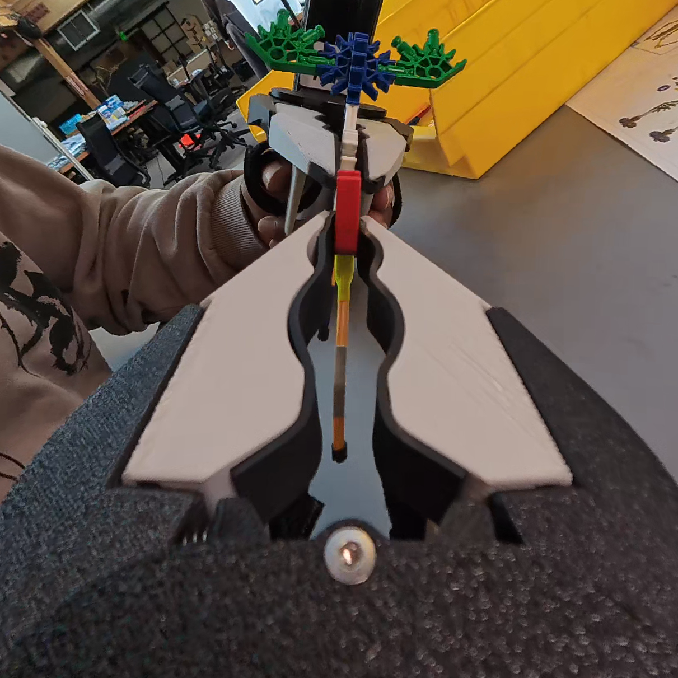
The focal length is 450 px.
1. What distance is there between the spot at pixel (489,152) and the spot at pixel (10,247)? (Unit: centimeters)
Around 36.6 centimeters, point to point.
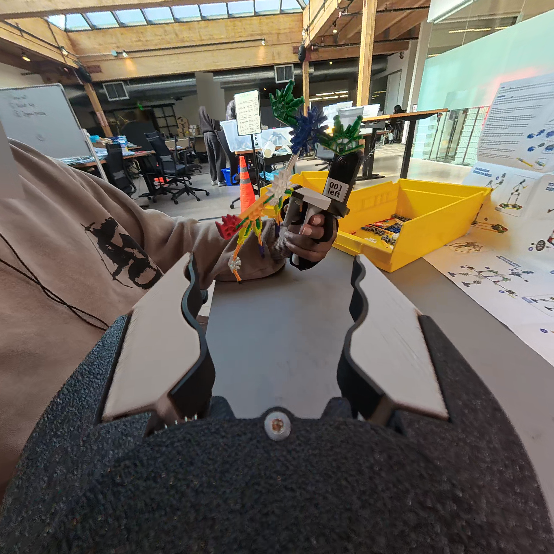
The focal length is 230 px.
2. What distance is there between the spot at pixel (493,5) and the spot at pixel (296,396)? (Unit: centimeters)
Around 622.9 centimeters, point to point.
